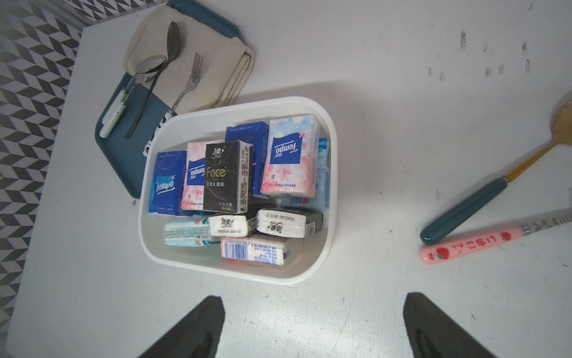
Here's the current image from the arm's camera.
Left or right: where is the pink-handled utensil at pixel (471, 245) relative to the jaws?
right
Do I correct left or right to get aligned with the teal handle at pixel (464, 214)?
right
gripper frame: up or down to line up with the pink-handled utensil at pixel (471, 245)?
down
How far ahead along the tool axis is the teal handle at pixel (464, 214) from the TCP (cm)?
9.5 centimetres
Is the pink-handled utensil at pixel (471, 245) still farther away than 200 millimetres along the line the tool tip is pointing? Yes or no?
no
